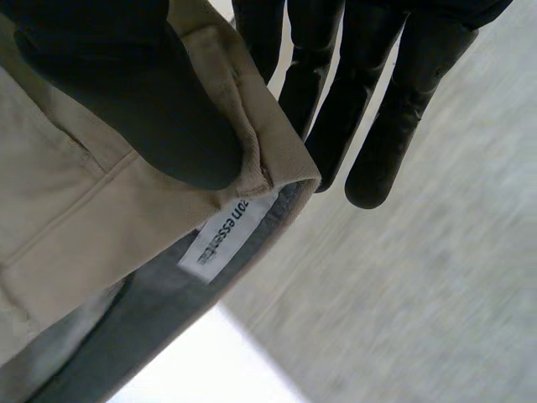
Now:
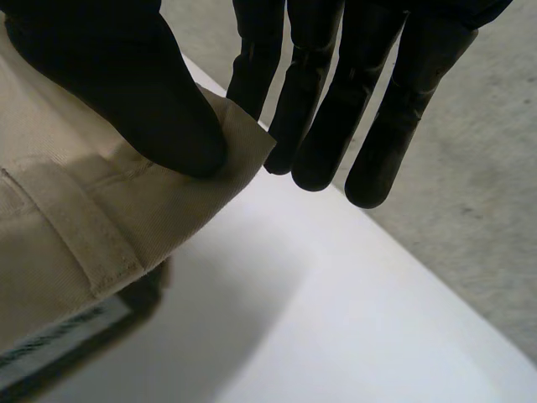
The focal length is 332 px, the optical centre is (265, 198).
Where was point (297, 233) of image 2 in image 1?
out of view
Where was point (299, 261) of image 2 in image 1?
out of view
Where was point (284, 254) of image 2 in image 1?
out of view
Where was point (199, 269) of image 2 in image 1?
out of view
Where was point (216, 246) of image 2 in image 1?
out of view
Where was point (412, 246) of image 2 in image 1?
out of view
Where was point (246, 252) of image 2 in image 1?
out of view
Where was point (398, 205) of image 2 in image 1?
out of view
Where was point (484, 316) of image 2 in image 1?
out of view
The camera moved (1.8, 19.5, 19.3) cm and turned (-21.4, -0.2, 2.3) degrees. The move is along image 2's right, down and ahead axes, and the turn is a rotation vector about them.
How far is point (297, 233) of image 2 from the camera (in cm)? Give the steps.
Match in image 1: out of view, so can't triangulate
Estimated depth ≈ 37.6 cm
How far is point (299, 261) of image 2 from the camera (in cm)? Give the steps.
Match in image 1: out of view, so can't triangulate
Estimated depth ≈ 34.0 cm
